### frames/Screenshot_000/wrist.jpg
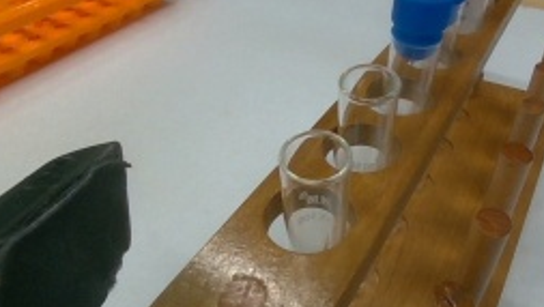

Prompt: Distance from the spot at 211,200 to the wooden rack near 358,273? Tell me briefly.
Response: About 144 mm.

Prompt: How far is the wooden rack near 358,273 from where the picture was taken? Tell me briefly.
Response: Estimated at 105 mm.

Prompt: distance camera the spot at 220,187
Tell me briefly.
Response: 247 mm, roughly.

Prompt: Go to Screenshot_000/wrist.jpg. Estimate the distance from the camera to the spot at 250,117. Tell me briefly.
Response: Around 291 mm.

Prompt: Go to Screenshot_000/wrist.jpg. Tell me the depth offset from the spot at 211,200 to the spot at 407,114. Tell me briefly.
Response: Something like -99 mm.

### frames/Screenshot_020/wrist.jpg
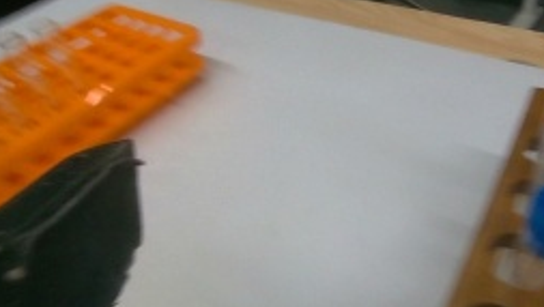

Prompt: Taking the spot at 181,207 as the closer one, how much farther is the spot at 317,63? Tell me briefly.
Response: 104 mm more distance.

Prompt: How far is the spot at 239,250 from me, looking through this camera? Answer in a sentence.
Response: It's about 278 mm away.

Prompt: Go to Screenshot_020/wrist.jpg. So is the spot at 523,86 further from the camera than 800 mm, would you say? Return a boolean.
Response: false

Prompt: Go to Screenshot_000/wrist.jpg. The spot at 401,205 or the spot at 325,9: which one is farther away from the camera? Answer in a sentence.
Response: I think the spot at 325,9.

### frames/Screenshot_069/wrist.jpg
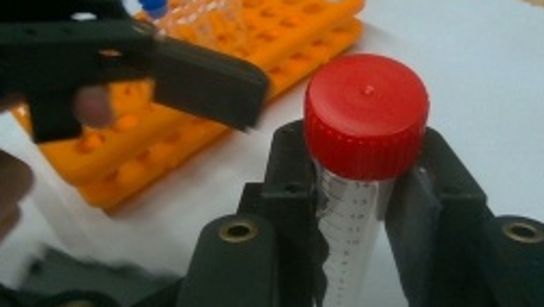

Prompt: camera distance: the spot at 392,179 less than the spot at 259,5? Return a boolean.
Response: true

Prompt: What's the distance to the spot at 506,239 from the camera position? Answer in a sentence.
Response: It's roughly 66 mm from the lens.

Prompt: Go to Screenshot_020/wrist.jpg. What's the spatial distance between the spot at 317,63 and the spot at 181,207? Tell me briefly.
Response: Roughly 185 mm.

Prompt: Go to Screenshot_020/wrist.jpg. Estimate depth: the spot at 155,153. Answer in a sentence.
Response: The spot at 155,153 sits about 355 mm away.

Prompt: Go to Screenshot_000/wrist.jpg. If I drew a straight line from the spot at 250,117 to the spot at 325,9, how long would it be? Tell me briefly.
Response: Best guess: 160 mm.

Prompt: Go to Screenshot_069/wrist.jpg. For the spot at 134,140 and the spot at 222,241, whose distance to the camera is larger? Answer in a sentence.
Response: That would be the spot at 134,140.

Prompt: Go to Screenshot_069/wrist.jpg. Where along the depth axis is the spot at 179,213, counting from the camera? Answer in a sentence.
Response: I'd estimate 287 mm.

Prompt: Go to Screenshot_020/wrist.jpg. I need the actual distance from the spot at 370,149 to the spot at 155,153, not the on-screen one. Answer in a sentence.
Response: It's about 158 mm.

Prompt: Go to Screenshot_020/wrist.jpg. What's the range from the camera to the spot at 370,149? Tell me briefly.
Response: 324 mm from the camera.

